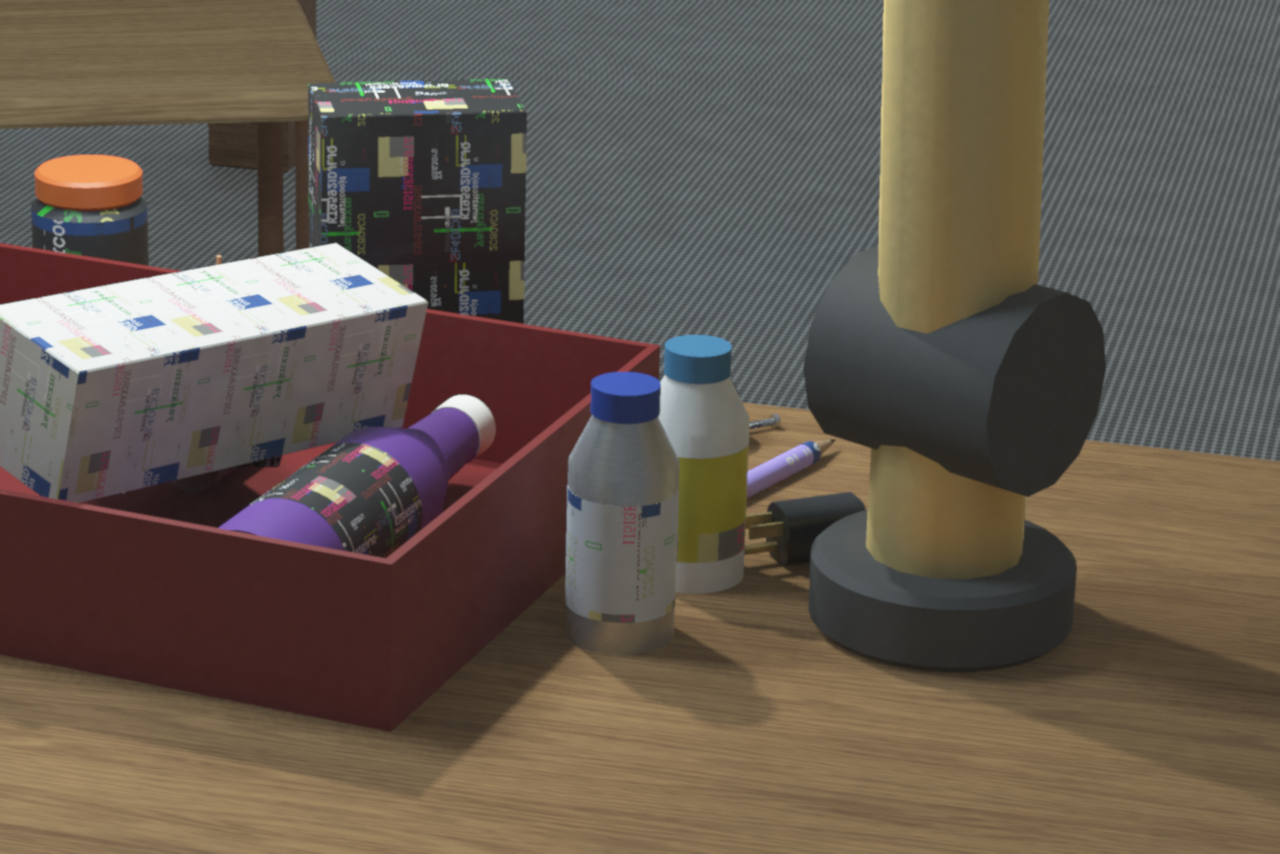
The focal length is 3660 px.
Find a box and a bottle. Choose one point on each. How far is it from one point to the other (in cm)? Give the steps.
Box: pixel (201, 370), depth ~ 159.6 cm
Bottle: pixel (622, 521), depth ~ 156.8 cm
Gap in the image plane ~ 19.5 cm
Depth gap = 159.6 - 156.8 = 2.8 cm
Straight-line distance = sqrt(gap in the image plane**2 + depth gap**2) = sqrt(19.5**2 + 2.8**2) = 19.7 cm
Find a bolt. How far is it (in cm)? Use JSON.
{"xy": [770, 422], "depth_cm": 185.5}
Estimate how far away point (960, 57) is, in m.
1.503
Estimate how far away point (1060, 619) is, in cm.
159.8
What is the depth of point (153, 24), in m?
3.758
